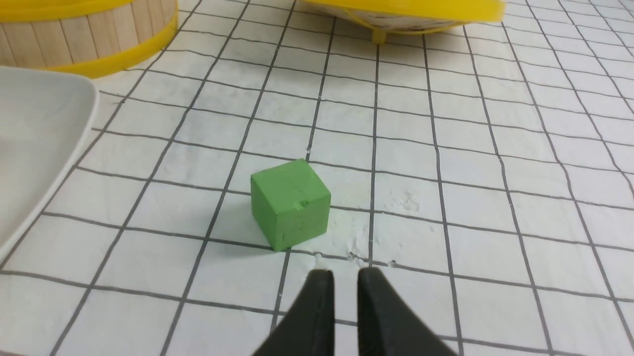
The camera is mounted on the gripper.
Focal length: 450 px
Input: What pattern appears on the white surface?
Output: The white surface bears a grid of thin dark lines.
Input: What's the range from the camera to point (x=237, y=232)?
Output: roughly 268 millimetres
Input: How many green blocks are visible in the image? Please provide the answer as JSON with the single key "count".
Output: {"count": 1}
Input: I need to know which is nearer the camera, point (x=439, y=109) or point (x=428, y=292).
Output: point (x=428, y=292)
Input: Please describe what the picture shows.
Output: The picture shows a small green cube on a white surface with a dark grid pattern, with a white rounded object at the left, yellow objects along the top, and dark gripper fingers at the bottom.
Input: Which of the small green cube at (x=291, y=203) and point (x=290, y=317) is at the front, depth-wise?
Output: point (x=290, y=317)
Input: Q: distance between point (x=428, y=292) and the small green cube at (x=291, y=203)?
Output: roughly 91 millimetres
